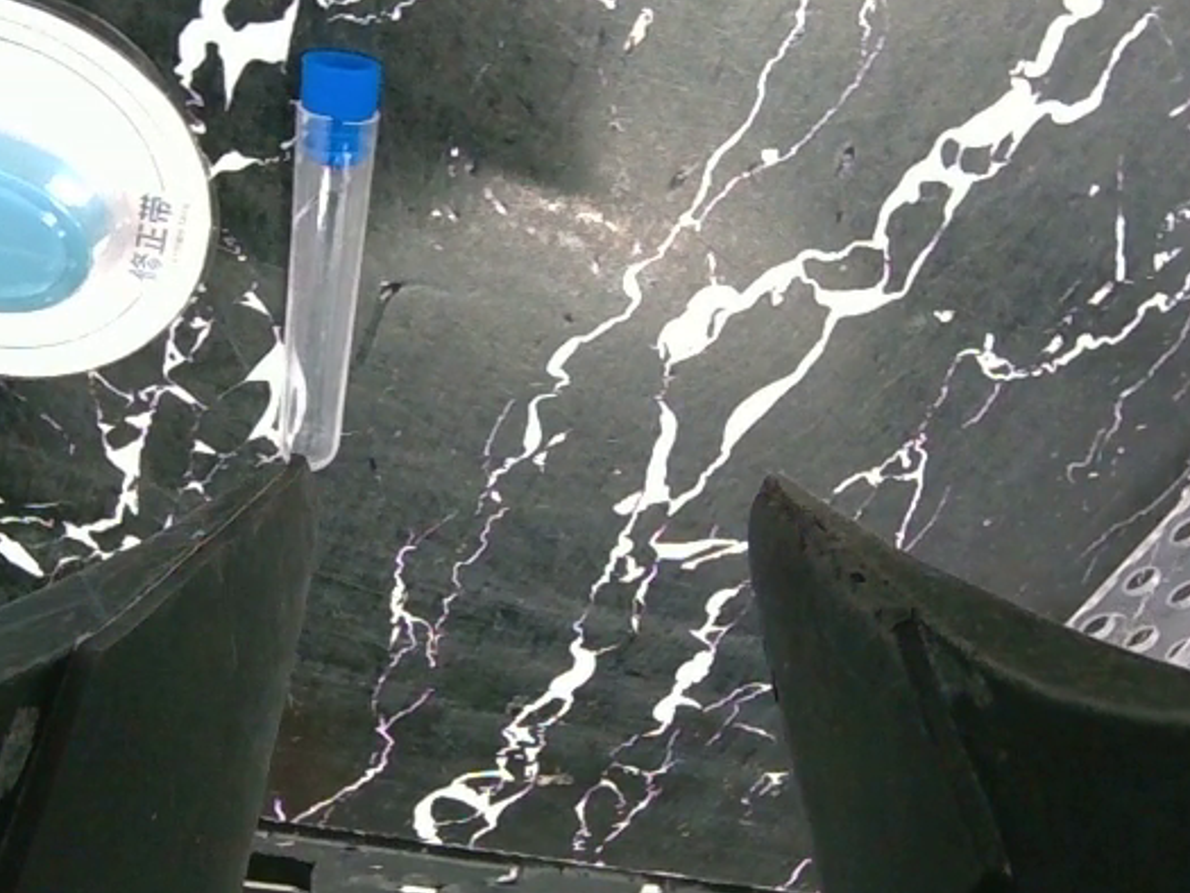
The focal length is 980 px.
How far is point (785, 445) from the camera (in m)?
0.231
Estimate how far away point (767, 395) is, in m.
0.222
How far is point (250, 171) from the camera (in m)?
0.175
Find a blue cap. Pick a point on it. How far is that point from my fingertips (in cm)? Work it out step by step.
Where the fingertips would meet: pixel (524, 486), depth: about 14.9 cm
Blue cap: pixel (341, 71), depth: about 15.7 cm
Ahead = object depth - fingertip depth = 15.7 - 14.9 = 0.8 cm
Right of the fingertips: about -2.9 cm
Down from the fingertips: about -6.5 cm
Distance = sqrt(ahead^2 + right^2 + down^2) = sqrt(0.8^2 + (-2.9)^2 + (-6.5)^2) = 7.2 cm
